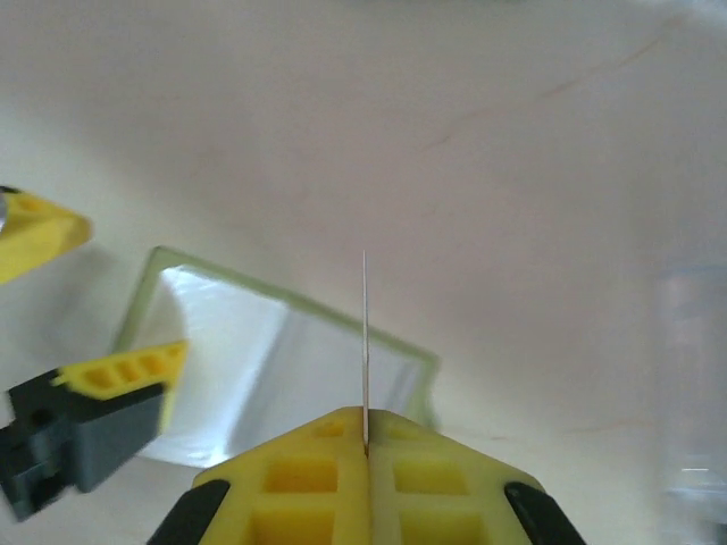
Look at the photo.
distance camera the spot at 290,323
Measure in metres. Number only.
0.247
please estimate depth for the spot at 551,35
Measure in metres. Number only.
0.225
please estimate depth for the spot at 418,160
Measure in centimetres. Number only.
23.7
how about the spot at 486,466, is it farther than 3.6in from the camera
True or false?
false
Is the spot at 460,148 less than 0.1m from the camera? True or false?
false
